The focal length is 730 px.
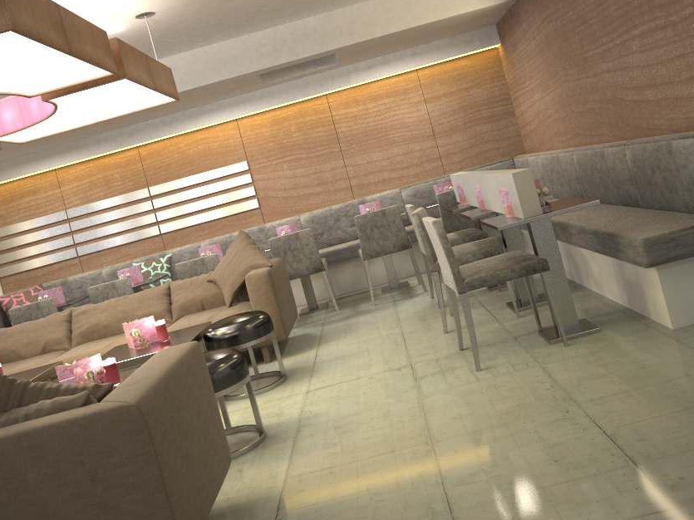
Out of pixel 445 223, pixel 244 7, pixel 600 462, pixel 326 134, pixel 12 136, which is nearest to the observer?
pixel 600 462

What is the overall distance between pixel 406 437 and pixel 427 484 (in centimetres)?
48

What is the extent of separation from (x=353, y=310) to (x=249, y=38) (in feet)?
8.13

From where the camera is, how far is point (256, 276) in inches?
197

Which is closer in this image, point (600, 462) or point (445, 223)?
point (600, 462)

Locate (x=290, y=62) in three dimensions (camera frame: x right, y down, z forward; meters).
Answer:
(-0.49, -1.71, 6.23)

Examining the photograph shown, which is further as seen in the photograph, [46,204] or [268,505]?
[46,204]

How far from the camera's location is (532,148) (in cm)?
717

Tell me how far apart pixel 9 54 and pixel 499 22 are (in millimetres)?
5239

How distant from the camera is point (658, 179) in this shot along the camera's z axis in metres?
3.90

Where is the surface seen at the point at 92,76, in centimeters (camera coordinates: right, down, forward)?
(-128, -92, 360)

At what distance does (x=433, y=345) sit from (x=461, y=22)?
3465 millimetres

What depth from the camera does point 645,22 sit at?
12.8 feet

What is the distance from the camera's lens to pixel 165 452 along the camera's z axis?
2.17m

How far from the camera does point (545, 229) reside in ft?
12.4

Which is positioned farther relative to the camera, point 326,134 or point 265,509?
point 326,134

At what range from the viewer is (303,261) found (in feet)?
20.2

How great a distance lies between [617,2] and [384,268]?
361 centimetres

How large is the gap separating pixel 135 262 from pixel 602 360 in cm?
533

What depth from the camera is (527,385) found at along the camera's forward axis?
3.28 meters

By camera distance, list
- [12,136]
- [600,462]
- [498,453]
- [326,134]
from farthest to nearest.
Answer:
[326,134] → [12,136] → [498,453] → [600,462]

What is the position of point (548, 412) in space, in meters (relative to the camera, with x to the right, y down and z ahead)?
(0.77, 0.58, 2.91)

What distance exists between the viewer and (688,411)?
2.58m
